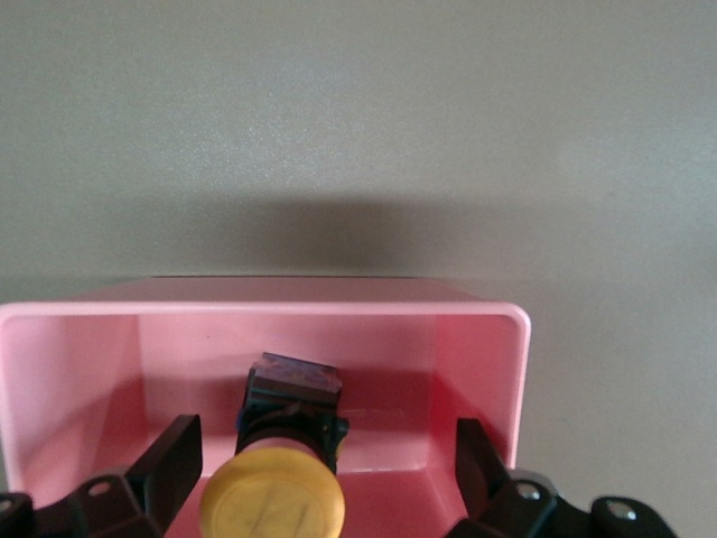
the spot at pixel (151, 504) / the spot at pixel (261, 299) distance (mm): 61
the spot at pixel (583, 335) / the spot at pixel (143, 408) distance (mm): 205
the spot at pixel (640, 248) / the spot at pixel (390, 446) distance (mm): 151
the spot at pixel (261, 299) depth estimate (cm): 13
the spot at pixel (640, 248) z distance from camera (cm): 20
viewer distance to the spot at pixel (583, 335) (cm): 21
